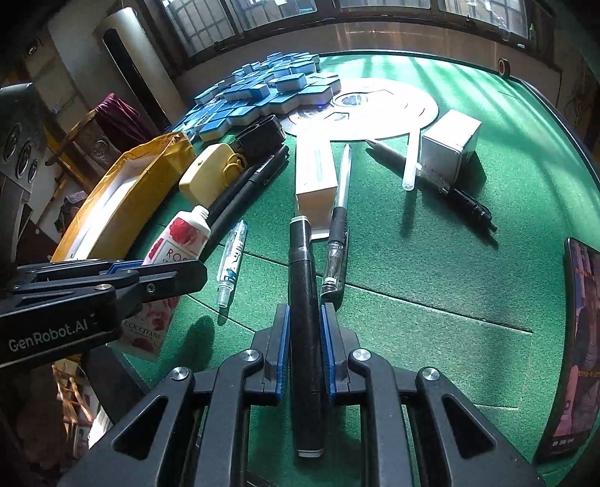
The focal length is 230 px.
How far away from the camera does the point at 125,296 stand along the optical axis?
0.226ft

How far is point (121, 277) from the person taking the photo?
0.074 metres

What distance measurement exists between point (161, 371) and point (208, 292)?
0.249 ft

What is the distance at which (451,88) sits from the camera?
25.2 centimetres

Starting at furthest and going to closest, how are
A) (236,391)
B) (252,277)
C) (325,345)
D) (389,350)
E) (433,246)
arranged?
1. (252,277)
2. (433,246)
3. (389,350)
4. (325,345)
5. (236,391)

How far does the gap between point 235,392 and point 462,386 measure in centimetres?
11.5

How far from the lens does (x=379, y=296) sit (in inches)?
5.05

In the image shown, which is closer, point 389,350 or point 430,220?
point 389,350

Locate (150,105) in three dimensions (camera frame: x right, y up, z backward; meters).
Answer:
(-1.128, 1.102, -1.176)

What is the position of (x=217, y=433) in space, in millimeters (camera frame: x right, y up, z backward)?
(-22, -48, -44)

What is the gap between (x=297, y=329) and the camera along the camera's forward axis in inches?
4.35

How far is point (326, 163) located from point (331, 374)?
0.488 ft

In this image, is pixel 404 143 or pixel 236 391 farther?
pixel 404 143

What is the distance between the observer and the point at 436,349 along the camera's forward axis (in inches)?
4.04

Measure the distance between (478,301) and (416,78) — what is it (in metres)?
0.407

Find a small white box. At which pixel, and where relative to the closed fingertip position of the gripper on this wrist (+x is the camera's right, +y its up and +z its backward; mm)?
[450, 144], offset (110, 118, -3)

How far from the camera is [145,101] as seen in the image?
44.60 inches

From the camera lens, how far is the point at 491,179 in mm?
146

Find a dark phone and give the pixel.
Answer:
[578,337]

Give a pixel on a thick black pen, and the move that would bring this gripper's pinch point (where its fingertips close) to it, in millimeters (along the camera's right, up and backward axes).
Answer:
[303, 299], offset (0, 12, 8)

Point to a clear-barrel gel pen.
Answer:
(337, 232)
